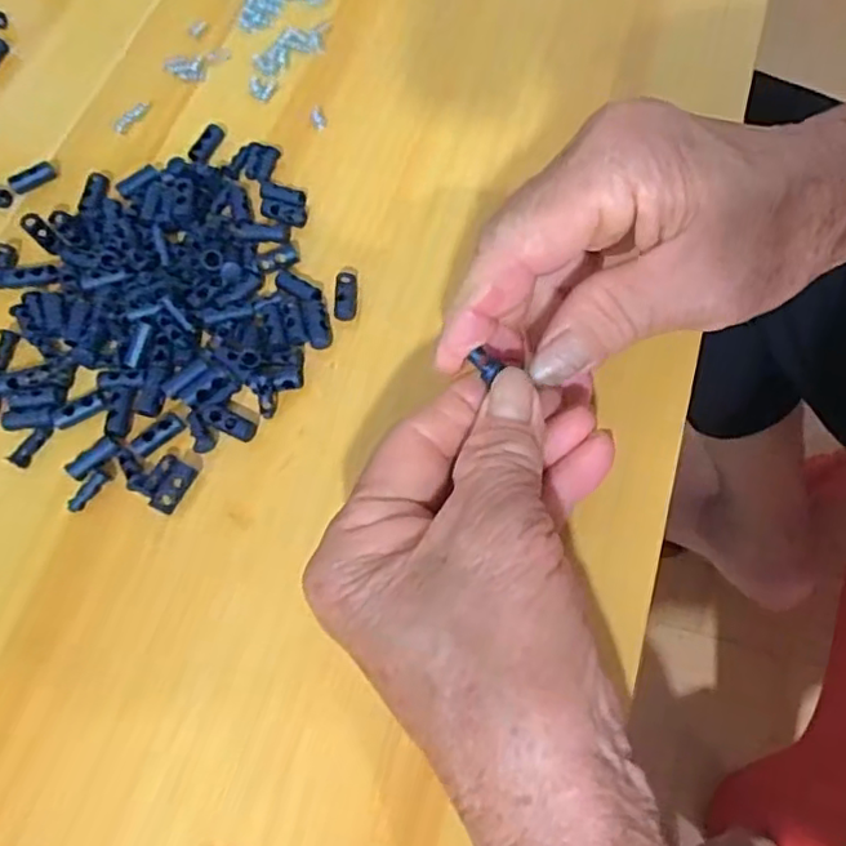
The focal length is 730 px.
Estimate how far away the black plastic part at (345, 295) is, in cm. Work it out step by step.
Endpoints: (347, 269), (345, 321)
True size ~ 2.1 cm
Size in the image = sqrt((347 - 345)**2 + (321 - 269)**2) = 52 px
Depth = focal length * true size / size in the image = 730 * 2.1 / 52 = 29.5 cm
